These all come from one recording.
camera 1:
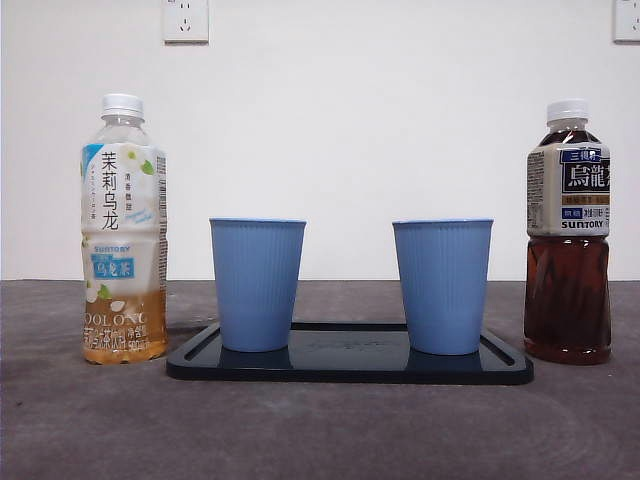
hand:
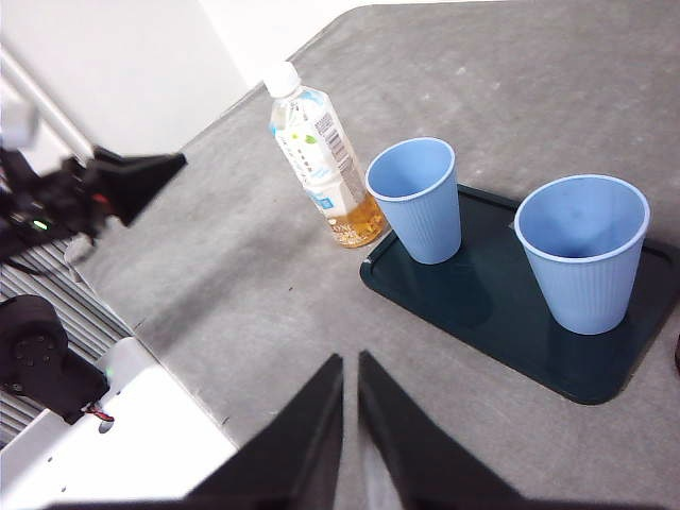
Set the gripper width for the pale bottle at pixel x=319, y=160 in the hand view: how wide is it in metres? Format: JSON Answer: {"answer_m": 0.066}
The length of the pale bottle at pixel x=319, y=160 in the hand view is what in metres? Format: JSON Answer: {"answer_m": 0.209}
